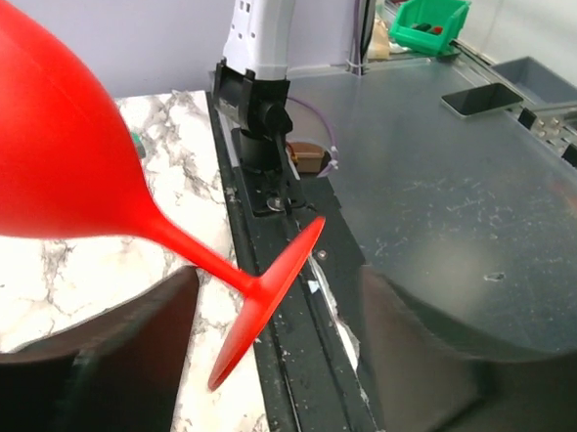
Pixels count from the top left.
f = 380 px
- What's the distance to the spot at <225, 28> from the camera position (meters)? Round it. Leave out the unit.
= 0.71
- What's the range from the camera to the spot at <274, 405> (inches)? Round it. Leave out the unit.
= 13
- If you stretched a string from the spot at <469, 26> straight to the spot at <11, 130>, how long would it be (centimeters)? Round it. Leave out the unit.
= 325
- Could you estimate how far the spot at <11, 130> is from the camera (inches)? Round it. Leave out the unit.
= 4
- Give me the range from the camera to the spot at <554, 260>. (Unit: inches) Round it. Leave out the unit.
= 18
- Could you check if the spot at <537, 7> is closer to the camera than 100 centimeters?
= no
